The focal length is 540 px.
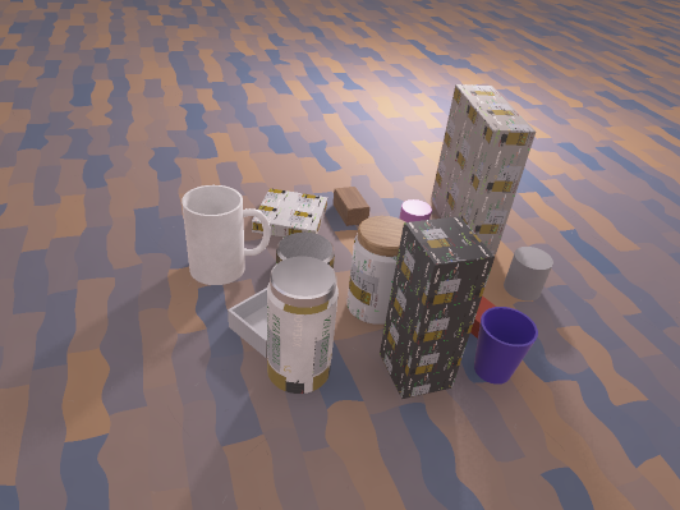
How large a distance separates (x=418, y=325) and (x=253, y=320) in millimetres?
244

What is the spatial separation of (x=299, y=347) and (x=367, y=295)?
0.151 m

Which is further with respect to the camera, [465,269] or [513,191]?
[513,191]

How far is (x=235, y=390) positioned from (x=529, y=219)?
61.9 cm

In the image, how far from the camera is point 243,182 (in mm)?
984

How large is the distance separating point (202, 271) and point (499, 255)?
0.464 m

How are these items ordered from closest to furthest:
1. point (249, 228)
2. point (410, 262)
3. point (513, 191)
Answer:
point (410, 262)
point (513, 191)
point (249, 228)

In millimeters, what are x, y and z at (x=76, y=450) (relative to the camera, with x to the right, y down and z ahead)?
(-264, 195, 536)

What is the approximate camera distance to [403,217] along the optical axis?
0.908 meters

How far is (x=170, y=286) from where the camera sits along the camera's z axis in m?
0.742

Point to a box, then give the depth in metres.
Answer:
(432, 303), 0.533 metres

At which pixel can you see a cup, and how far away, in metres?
[500, 354], 0.611 metres

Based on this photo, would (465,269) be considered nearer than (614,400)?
Yes

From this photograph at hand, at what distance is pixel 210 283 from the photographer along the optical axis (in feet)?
2.459

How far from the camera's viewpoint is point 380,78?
1493mm

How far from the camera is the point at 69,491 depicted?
0.502m

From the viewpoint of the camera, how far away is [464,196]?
0.833 metres

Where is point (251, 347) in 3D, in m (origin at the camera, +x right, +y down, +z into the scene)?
(-0.110, 0.114, 0.666)

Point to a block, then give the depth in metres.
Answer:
[350, 205], 0.888 metres

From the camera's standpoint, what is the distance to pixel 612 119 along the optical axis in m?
1.396
